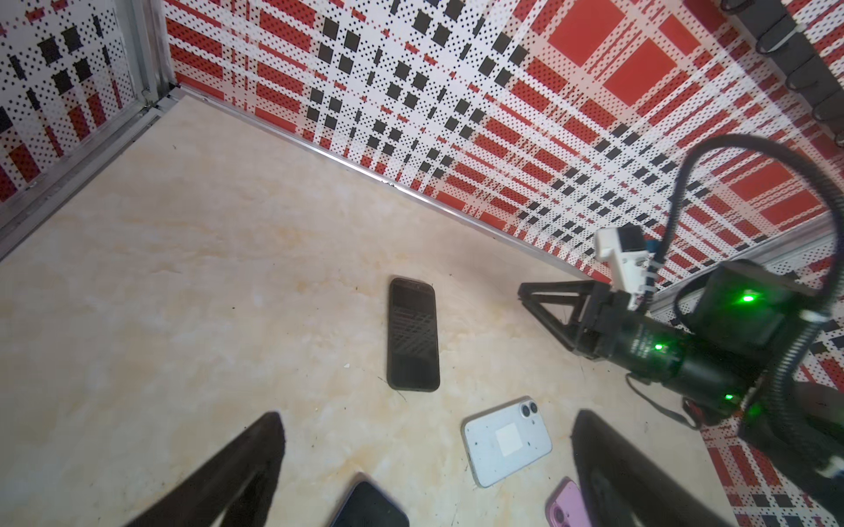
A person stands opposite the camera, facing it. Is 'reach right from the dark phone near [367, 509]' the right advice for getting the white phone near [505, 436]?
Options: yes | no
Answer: no
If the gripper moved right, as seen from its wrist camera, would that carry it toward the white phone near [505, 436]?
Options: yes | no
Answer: yes
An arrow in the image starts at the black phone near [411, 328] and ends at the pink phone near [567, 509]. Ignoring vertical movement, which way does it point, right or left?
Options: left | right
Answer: right
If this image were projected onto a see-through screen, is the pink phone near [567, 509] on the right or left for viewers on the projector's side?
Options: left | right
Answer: right
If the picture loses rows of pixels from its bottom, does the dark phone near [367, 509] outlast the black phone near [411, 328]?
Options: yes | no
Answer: no
